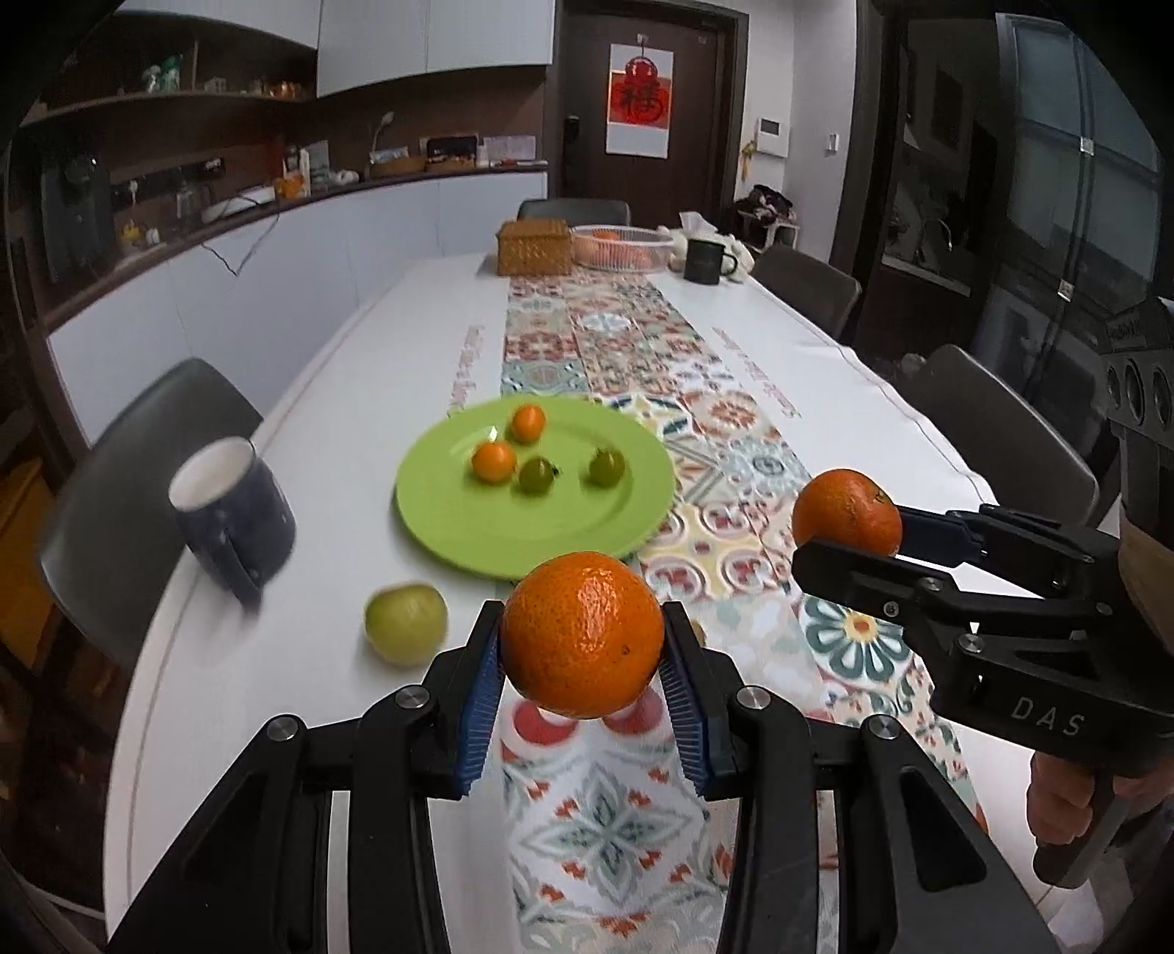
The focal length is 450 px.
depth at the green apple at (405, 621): 0.22 metres
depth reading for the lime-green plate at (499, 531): 0.32 metres
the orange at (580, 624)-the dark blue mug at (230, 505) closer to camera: the orange
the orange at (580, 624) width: 0.04 metres
